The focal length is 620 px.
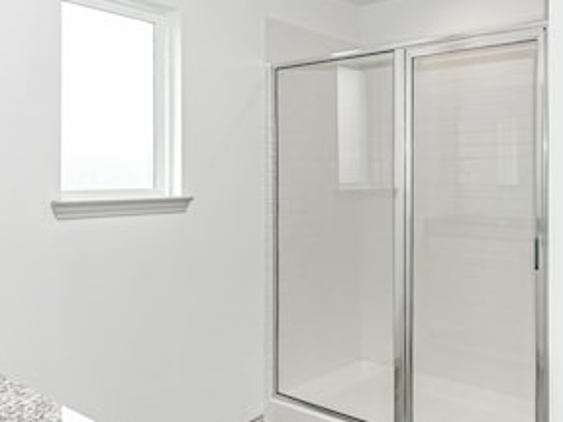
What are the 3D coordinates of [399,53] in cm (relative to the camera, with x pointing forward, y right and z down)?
(280, 55, -73)

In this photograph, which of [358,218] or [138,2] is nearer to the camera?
[138,2]

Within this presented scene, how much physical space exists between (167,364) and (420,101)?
164 cm

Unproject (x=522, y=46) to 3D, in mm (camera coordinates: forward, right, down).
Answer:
(2403, 965, -659)

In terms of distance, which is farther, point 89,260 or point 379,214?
point 379,214

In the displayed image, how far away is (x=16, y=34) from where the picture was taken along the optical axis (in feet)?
7.37

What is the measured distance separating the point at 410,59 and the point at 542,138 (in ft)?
2.36

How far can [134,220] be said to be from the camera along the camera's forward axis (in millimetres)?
2668

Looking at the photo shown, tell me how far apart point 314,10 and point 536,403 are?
2.37 metres

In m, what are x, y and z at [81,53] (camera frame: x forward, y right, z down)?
(2.57, -0.82, -0.65)

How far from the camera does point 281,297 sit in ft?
10.9

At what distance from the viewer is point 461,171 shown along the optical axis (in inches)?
107

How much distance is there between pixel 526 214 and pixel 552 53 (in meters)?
0.66

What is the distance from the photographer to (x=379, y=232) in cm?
306

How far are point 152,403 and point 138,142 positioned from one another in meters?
1.14

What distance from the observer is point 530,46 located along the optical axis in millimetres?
2370

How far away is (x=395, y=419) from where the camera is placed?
2.90 m

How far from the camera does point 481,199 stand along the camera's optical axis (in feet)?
8.76

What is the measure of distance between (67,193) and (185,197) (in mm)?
514

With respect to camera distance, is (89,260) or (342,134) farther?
(342,134)

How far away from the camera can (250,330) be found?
324 centimetres
